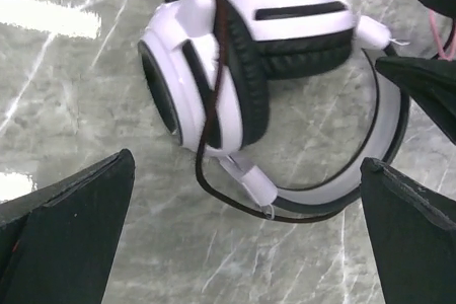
The ear cup located at <311, 56>: how wide?
Answer: 2.2 cm
The ear cup located at <311, 56> is how far from the camera?
Answer: 22.6 cm
how far is it the headset located at <291, 30> to the ear cup located at <311, 56>
Answer: 1.9 cm
